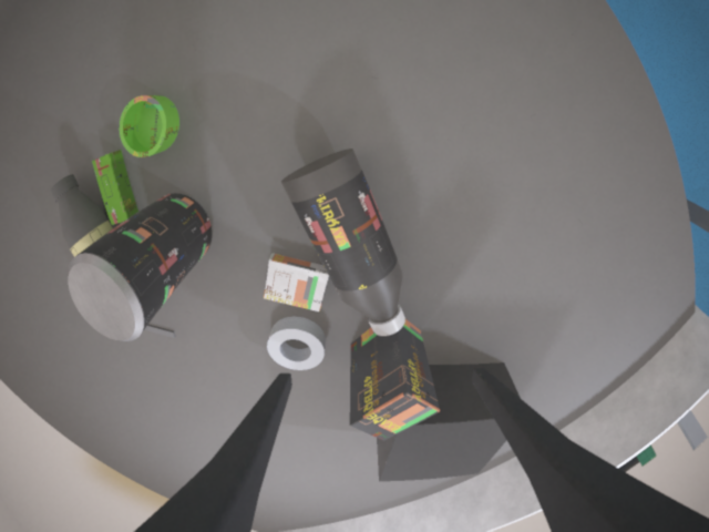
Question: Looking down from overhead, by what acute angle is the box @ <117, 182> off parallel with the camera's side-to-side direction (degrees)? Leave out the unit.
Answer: 83

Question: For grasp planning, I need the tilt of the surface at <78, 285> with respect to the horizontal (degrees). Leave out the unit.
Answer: 0

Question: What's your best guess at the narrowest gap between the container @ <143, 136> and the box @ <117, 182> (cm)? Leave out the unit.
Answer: 2.1

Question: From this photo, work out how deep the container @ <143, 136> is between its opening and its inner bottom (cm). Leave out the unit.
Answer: 1.5

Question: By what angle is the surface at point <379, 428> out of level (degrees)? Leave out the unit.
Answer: 0

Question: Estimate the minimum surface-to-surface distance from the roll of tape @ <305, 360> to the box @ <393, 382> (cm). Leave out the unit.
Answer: 2.6

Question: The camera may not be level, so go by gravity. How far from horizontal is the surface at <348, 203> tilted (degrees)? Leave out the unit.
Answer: 28

